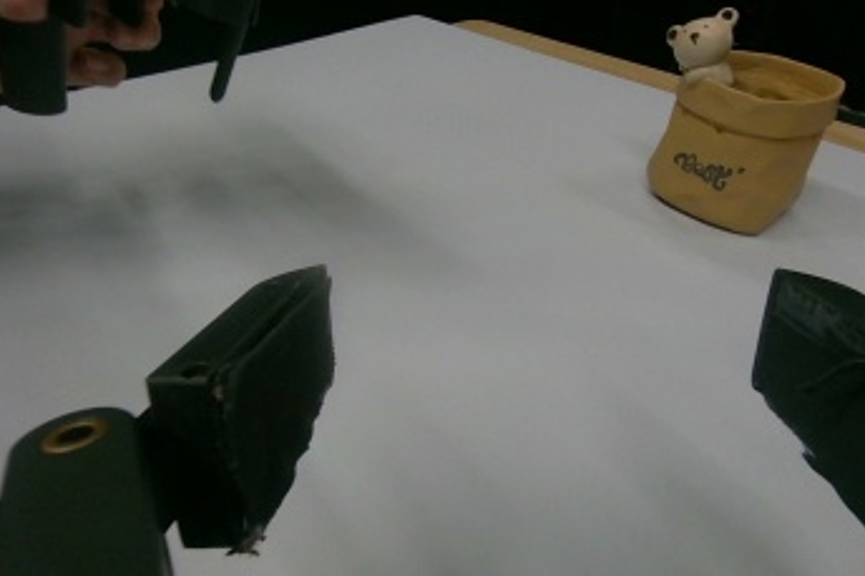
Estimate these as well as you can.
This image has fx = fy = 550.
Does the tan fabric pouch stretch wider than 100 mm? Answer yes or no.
No
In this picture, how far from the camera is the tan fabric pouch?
The estimated depth of the tan fabric pouch from the camera is 272 mm.
